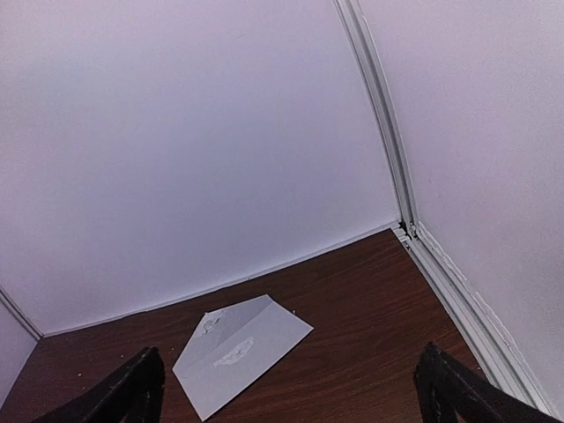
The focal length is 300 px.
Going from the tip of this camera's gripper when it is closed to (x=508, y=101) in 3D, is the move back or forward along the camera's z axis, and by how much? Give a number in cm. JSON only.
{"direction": "forward", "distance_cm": 9.9}

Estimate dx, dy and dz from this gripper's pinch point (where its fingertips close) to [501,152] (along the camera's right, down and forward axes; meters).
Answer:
(0.202, -0.109, 0.136)

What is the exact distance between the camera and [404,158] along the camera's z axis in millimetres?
514

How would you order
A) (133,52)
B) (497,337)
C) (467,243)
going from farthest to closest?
(133,52)
(467,243)
(497,337)

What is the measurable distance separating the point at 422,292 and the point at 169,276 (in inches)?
20.39

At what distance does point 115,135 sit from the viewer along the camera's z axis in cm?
49.5

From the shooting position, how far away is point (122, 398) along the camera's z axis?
0.206 feet

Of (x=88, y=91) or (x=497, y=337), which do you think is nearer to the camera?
(x=497, y=337)

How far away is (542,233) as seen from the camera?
196mm

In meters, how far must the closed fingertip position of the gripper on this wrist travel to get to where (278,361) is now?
0.35

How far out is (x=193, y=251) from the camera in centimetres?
60.5

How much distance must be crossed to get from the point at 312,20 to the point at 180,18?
22.6cm

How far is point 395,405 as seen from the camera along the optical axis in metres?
0.28

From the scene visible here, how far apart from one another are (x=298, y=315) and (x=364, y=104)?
14.97 inches

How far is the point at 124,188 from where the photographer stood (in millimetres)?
540

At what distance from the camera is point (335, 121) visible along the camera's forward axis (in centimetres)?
51.0

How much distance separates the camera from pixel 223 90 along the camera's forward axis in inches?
18.82

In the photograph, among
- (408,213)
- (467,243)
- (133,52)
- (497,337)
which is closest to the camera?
(497,337)

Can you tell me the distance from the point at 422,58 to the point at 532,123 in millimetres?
178

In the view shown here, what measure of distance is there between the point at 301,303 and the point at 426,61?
1.345 feet

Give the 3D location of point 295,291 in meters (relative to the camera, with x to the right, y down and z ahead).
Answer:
(0.017, 0.146, 0.523)

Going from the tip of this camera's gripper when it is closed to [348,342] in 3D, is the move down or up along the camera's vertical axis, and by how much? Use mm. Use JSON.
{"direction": "down", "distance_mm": 131}

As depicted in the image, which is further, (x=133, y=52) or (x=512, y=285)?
(x=133, y=52)

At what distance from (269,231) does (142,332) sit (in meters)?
0.36

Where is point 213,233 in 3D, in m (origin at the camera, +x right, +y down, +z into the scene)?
(-0.146, 0.049, 0.589)

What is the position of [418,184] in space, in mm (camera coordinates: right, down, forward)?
(236, -45, 498)

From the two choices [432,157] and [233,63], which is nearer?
[432,157]
